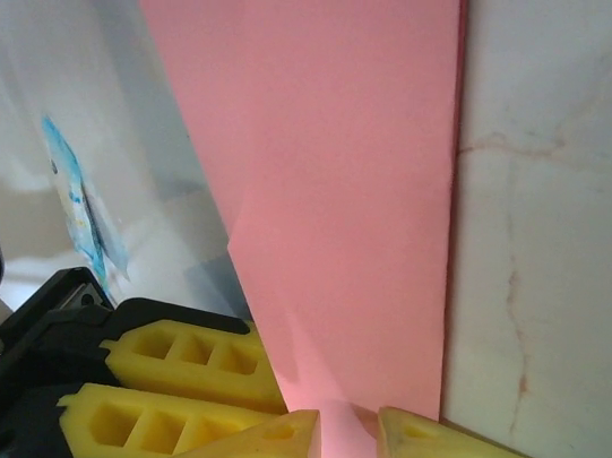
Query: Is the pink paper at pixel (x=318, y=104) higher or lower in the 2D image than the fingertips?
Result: higher
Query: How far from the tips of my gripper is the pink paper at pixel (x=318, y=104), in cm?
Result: 6.5
